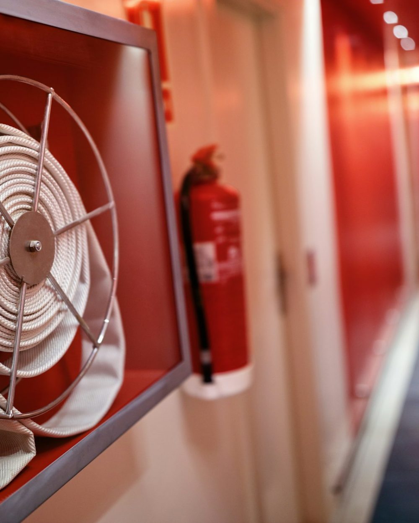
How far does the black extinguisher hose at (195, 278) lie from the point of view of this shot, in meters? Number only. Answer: 1.85
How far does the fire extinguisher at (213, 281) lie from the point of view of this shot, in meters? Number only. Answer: 1.84
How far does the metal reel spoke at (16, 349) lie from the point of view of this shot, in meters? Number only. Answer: 1.26
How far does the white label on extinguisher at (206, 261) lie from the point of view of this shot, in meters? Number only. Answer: 1.83
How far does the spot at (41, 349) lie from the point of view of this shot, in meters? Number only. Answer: 1.34
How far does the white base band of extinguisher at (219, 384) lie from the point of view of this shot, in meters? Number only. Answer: 1.87
